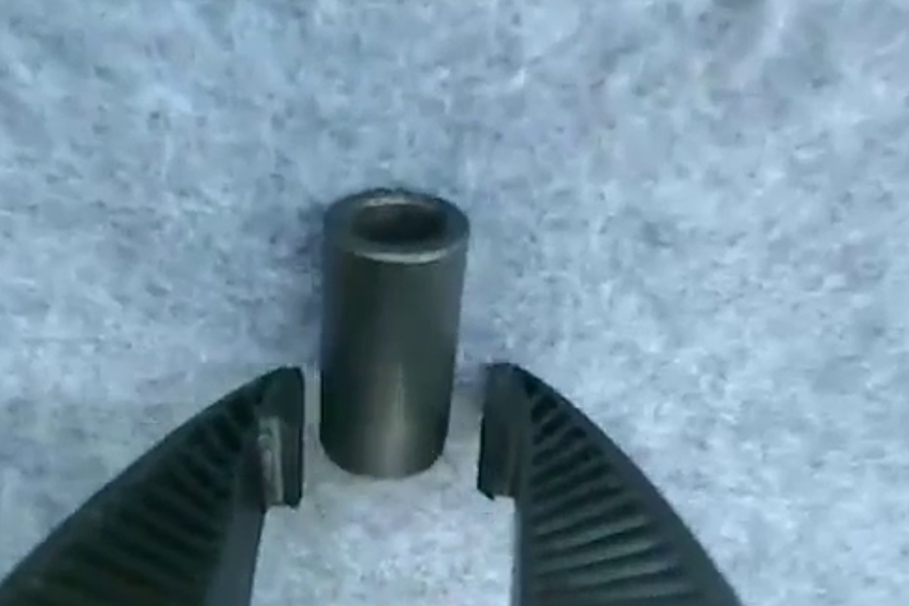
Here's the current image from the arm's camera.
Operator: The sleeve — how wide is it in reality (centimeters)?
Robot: 1.8
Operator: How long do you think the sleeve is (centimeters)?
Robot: 3.9
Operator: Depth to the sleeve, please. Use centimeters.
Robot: 10.4
